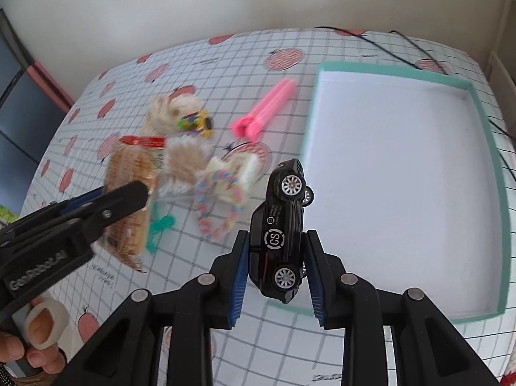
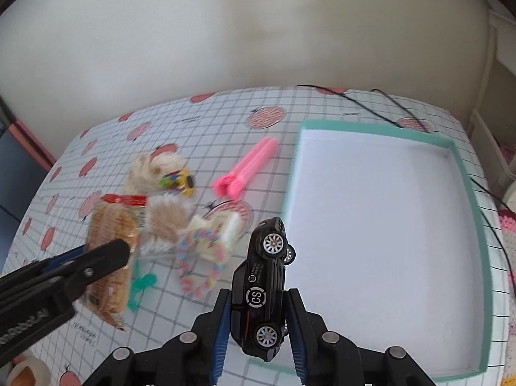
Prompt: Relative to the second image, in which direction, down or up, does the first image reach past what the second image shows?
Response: down

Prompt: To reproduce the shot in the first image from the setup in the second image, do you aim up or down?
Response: down

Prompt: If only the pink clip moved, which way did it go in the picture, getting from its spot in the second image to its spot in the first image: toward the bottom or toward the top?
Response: toward the top

